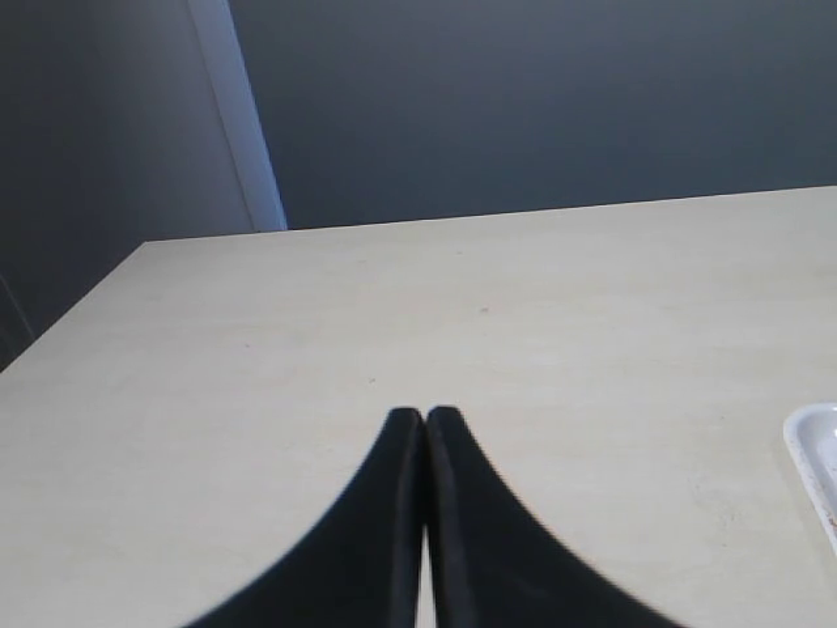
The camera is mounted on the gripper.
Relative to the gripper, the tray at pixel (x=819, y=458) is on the right.
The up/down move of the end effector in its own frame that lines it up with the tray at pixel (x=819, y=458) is 14 centimeters down.
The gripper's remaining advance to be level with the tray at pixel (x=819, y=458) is 20 centimeters.
